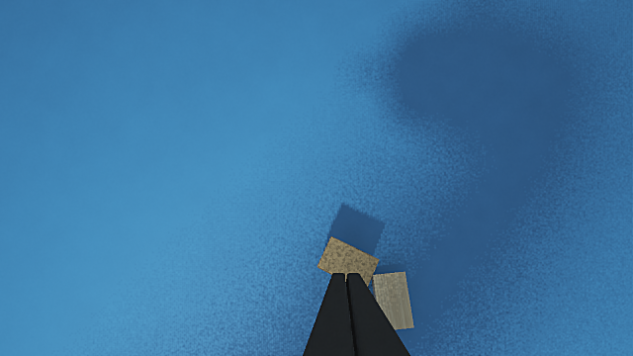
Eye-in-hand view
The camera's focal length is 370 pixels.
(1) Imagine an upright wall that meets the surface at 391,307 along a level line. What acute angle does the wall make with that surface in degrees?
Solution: About 90°
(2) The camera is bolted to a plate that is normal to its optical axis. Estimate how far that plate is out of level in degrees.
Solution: About 15°
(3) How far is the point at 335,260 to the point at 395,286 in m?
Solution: About 0.08 m
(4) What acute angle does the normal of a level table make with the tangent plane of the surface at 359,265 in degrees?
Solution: About 90°
